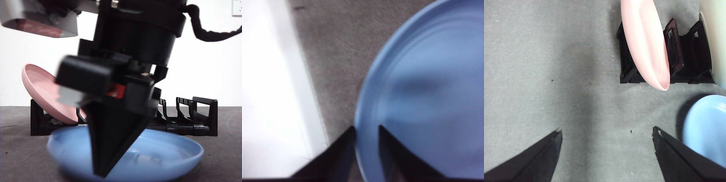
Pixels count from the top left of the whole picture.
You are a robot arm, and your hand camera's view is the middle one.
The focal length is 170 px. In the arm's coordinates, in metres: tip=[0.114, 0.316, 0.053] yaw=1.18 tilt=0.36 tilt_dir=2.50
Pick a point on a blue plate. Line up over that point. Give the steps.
Blue plate: at (424, 94)
Where the gripper would land: (367, 131)
Offset right in the image ≈ 0.045 m
Offset up in the image ≈ 0.027 m
Image right, in the arm's axes = (cos(yaw), sin(yaw)) = (cos(1.18), sin(1.18)) = (0.381, 0.925)
Image up, in the arm's axes = (-sin(yaw), cos(yaw)) = (-0.925, 0.381)
Move = offset right * image right + offset up * image up = 0.045 * (0.381, 0.925) + 0.027 * (-0.925, 0.381) = (-0.008, 0.052) m
New position = tip + move = (0.114, 0.316) + (-0.008, 0.052) = (0.106, 0.368) m
Length of the move = sqrt((-0.008)^2 + 0.052^2) = 0.053 m
Lined up before the move (within 0.02 m)? 0.053 >= 0.02, so no
